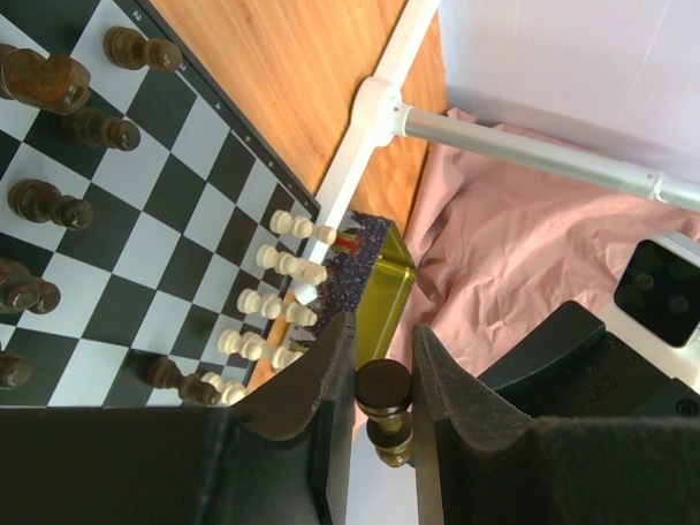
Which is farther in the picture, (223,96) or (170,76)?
(223,96)

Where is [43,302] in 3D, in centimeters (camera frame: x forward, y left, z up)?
(17.5, 10.4, -1.4)

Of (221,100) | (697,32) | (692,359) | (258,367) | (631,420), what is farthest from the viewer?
(697,32)

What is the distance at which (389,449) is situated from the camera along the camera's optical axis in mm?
152

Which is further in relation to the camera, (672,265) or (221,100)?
(221,100)

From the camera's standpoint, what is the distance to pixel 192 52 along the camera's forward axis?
0.26 meters

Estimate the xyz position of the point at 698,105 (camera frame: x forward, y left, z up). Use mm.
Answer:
(565, -418, 189)

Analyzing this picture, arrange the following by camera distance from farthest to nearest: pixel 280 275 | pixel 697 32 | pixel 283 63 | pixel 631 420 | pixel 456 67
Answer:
1. pixel 456 67
2. pixel 697 32
3. pixel 280 275
4. pixel 283 63
5. pixel 631 420

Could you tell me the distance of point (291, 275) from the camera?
1.182 feet

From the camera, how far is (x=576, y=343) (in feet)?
0.69

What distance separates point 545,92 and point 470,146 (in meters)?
0.31

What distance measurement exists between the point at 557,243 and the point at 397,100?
360 mm

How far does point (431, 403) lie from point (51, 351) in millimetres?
192

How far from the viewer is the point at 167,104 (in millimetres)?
234

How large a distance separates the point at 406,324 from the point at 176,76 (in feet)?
1.81

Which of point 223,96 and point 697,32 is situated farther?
point 697,32

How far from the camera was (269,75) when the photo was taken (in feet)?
1.06

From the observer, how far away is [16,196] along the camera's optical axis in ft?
0.60

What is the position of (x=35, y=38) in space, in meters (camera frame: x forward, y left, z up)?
(0.175, 0.106, 0.075)

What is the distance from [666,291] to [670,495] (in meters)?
0.23

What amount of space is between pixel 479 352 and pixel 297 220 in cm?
44.7

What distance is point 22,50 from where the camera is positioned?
15.6cm

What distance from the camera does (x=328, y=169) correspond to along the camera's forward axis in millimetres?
435
